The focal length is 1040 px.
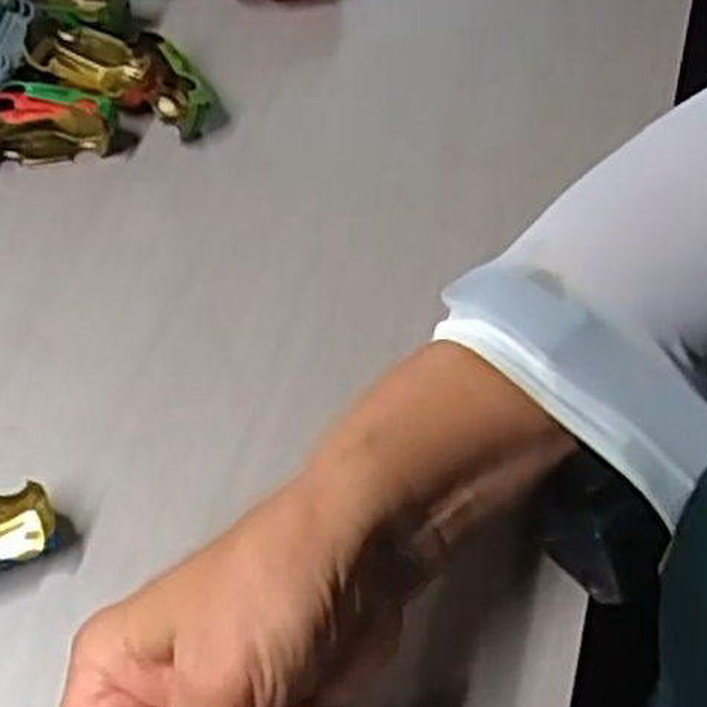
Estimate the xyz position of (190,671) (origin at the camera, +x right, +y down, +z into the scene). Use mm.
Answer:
(-44, 86, 279)

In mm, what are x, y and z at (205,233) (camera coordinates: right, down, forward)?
(-70, -56, 479)

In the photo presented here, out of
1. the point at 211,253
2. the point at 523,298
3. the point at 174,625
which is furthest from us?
the point at 211,253

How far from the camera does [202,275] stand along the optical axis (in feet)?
1.537

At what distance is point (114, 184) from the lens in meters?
0.491

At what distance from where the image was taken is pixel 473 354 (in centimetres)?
34.7

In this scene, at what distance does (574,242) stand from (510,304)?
0.121 ft

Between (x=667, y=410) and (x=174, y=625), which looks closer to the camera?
(x=174, y=625)

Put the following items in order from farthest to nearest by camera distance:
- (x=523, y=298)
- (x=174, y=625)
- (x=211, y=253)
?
(x=211, y=253)
(x=523, y=298)
(x=174, y=625)

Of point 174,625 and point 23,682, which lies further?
point 23,682

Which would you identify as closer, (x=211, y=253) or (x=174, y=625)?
(x=174, y=625)

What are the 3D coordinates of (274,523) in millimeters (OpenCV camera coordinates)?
(-23, 49, 299)

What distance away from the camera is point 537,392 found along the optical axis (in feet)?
1.133

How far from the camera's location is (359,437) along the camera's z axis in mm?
325

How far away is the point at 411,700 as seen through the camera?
0.362 m

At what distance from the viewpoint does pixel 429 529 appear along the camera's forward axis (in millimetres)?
327

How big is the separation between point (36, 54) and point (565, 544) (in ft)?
1.150

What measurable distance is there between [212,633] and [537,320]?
14.6 centimetres

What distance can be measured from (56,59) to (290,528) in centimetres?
32.0

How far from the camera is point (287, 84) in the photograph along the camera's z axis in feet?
1.706

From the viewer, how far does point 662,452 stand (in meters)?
0.351

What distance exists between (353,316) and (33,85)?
0.193 meters

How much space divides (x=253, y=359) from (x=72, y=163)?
0.145 metres
